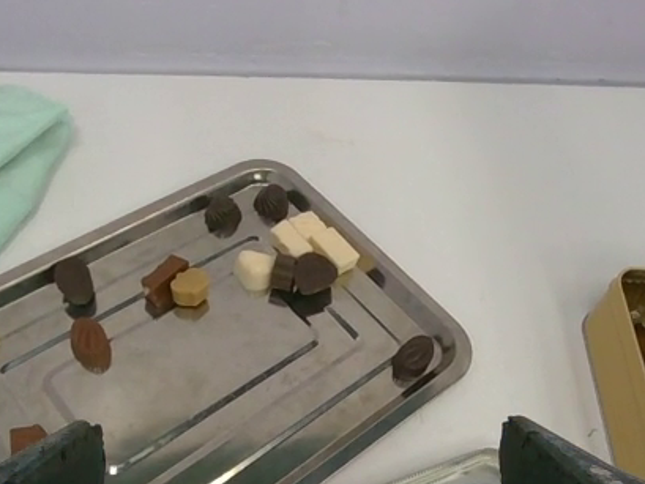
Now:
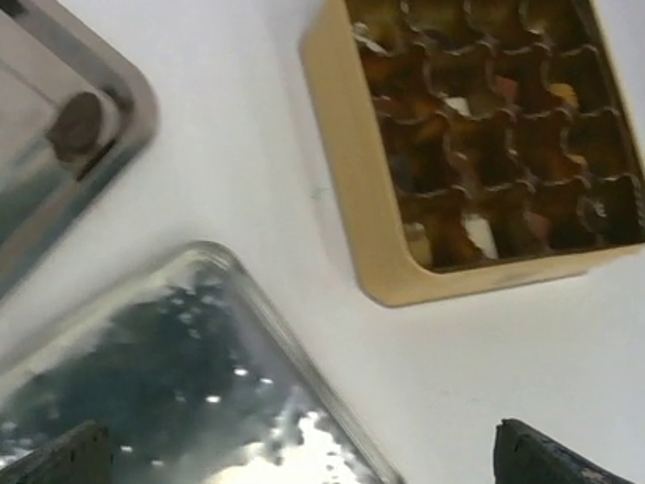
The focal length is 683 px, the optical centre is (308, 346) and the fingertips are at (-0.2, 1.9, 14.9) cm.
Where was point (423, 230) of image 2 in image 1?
out of view
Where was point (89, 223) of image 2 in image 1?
[411, 424]
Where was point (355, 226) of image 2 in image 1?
[624, 459]
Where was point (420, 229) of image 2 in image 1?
out of view
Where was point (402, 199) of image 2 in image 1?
out of view
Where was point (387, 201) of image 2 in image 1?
out of view
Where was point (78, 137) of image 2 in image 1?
[414, 363]
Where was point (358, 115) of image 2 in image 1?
[631, 372]
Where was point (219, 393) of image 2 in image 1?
out of view
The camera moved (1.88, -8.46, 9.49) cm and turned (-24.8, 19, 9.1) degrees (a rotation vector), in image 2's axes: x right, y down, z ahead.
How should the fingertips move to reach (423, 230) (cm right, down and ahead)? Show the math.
Match in image 1: out of view, so can't triangulate
Estimated depth ≈ 38.1 cm
Right of the camera = (x − centre x) × depth / focal length = (423 − 308) × 38.1 / 683 = 6.4 cm
Down from the camera = (y − centre y) × depth / focal length = (230 − 346) × 38.1 / 683 = -6.5 cm
Offset = (right, down, depth) − fingertips = (6.4, -6.5, 38.1) − (-0.2, 1.9, 14.9) = (6.6, -8.4, 23.2) cm
Between the fingers? no
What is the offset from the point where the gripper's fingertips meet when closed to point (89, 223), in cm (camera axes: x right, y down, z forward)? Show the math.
Match in image 1: (411, 424)
Lens distortion: small
Without the rotation = (411, 424) rotated by (24.8, -19, -9.1) degrees = (166, 119)
Shift in y = 119 − 223 = -104 px
Pixels from centre = 119 − 346 = -227 px
Depth = (focal length × move down − pixels from centre × move ahead) / shift = (683 × (-8.46) − (-227) × 9.49) / (-104) = (-5778.18 − (-2154.23)) / (-104) = -3623.95 / (-104) = 34.8 cm
Right of the camera = (x − centre x) × depth / focal length = (89 − 308) × 34.8 / 683 = -11.2 cm
Down from the camera = (y − centre y) × depth / focal length = (223 − 346) × 34.8 / 683 = -6.3 cm
Offset = (right, down, depth) − fingertips = (-11.2, -6.3, 34.8) − (-0.2, 1.9, 14.9) = (-11.0, -8.2, 19.9) cm
Between the fingers? no
